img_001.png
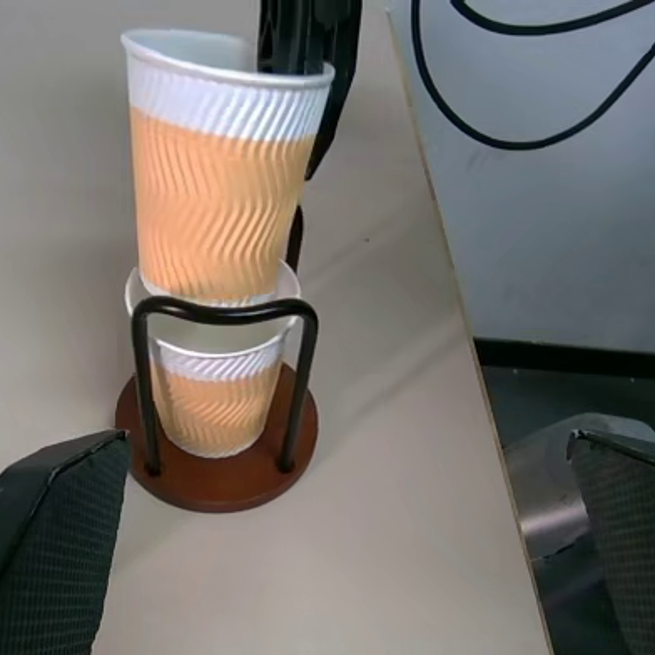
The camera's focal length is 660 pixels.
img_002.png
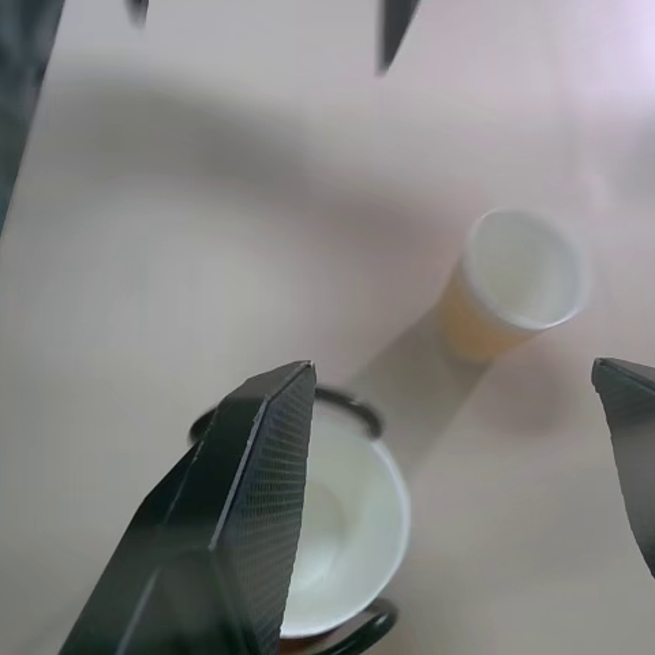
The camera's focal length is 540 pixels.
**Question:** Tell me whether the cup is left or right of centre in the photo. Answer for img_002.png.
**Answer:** Right

